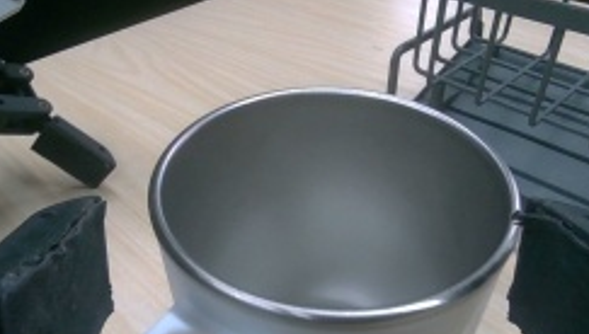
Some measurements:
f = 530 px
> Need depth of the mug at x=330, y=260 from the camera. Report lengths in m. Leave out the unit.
0.18
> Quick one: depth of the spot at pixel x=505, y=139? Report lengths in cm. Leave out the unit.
28
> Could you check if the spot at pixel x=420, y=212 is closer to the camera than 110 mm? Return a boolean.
false
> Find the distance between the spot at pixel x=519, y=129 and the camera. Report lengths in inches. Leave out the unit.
11
